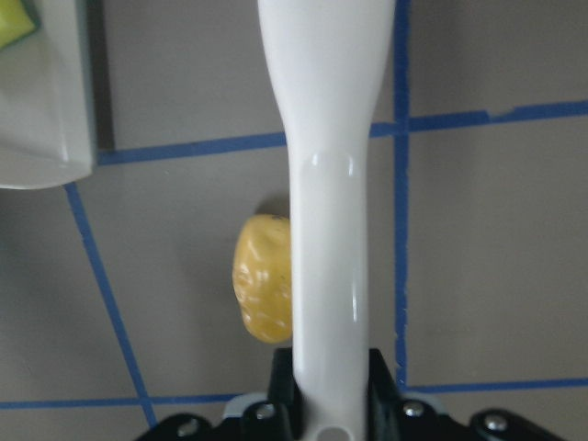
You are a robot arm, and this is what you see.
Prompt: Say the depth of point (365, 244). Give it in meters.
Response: roughly 0.134 m

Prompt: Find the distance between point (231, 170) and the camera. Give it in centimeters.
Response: roughly 29.8 cm

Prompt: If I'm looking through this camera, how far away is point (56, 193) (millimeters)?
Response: roughly 308 mm

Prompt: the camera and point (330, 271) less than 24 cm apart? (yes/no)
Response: yes

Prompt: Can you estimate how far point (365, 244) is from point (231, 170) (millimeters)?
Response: roughly 182 mm

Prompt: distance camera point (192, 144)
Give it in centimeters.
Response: roughly 29.0 cm

